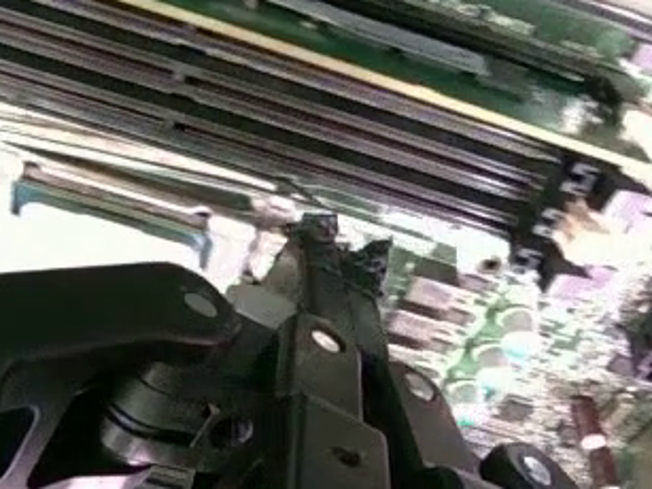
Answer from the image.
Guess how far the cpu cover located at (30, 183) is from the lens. Around 171 mm.
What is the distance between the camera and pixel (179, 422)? Around 108 mm.
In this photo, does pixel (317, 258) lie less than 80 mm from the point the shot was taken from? No.
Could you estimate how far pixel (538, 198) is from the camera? Around 163 mm.
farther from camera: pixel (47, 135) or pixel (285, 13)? Pixel (47, 135).
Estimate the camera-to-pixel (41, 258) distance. Around 181 mm.
